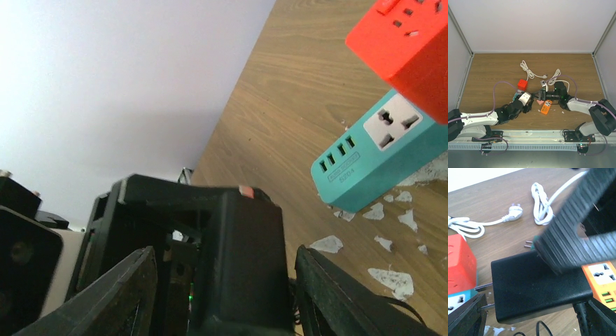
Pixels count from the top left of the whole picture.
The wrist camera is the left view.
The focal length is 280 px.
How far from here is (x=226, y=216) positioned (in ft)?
0.332

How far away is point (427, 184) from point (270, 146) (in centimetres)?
22.3

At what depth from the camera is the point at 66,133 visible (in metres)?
0.612

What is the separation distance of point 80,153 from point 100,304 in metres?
0.661

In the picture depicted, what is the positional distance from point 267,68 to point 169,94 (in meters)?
0.245

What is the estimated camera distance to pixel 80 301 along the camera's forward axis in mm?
61

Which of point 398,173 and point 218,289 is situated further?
point 398,173

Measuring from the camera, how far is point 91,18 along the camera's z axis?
1.749 ft

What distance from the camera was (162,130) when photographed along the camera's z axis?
2.173 ft

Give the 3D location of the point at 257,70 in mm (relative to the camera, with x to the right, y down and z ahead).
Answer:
(62, -191, 529)

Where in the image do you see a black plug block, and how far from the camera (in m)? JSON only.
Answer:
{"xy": [239, 259], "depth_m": 0.090}

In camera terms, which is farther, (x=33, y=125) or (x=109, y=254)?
(x=33, y=125)

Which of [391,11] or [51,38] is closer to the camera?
[391,11]

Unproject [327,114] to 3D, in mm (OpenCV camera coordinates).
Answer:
(116, -63, 309)

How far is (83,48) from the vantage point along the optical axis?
1.805ft

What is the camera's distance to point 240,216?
4.00 inches

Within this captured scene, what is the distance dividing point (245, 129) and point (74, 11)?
40.3cm

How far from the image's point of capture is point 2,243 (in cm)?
9.7
